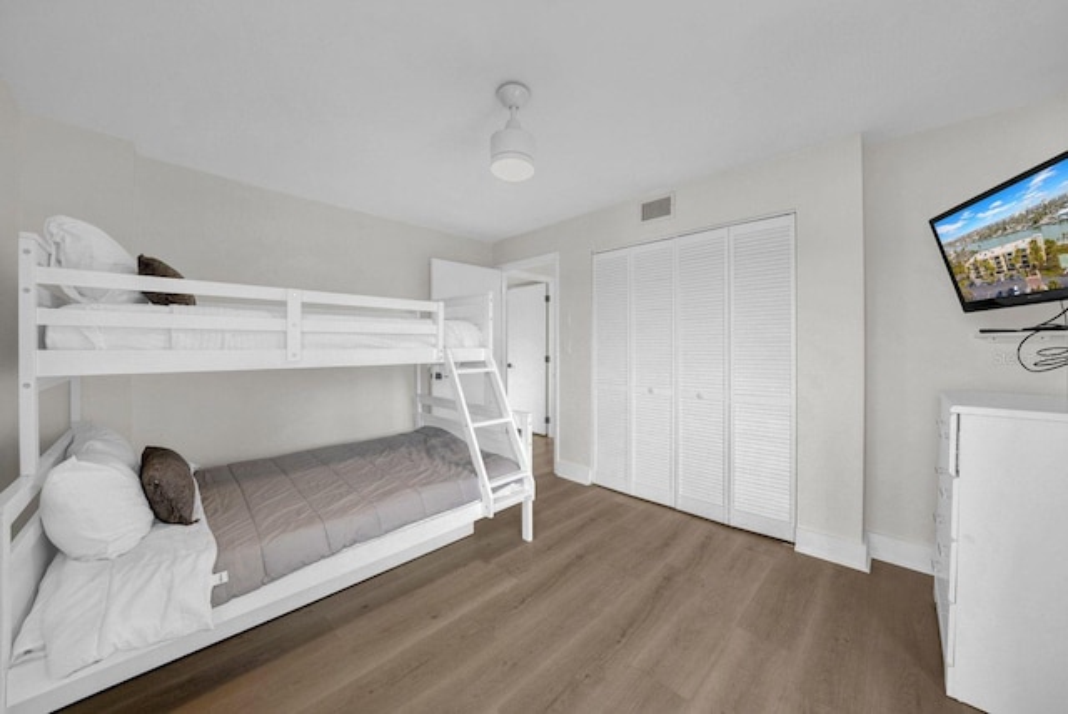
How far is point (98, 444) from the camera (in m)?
1.71
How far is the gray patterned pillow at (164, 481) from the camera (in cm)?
158.8
